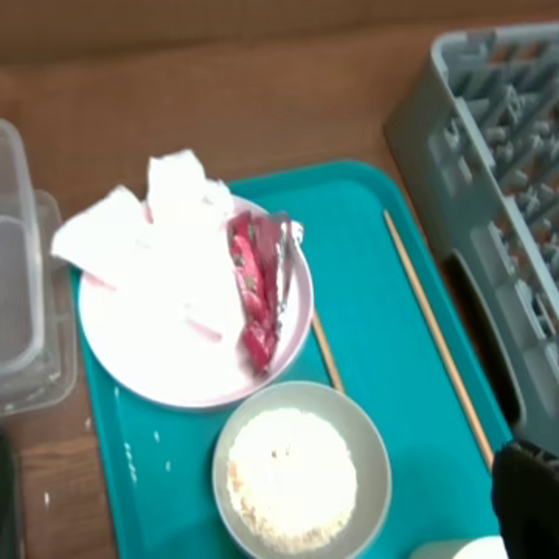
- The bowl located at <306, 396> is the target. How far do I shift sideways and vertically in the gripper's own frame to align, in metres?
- right by 0.04 metres, down by 0.17 metres
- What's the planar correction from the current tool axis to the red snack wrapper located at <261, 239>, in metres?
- right by 0.01 metres, down by 0.08 metres
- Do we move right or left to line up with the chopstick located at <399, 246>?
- right
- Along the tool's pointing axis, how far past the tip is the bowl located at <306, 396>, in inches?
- 9 inches
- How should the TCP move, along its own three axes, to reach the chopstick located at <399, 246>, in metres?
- right by 0.13 metres, down by 0.10 metres, forward by 0.36 metres
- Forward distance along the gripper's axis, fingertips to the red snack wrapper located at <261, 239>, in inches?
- 13 inches
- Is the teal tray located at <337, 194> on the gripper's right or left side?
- right
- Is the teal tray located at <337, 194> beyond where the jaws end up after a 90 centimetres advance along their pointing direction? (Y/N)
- N
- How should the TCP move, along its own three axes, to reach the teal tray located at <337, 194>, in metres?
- right by 0.08 metres, down by 0.07 metres, forward by 0.40 metres
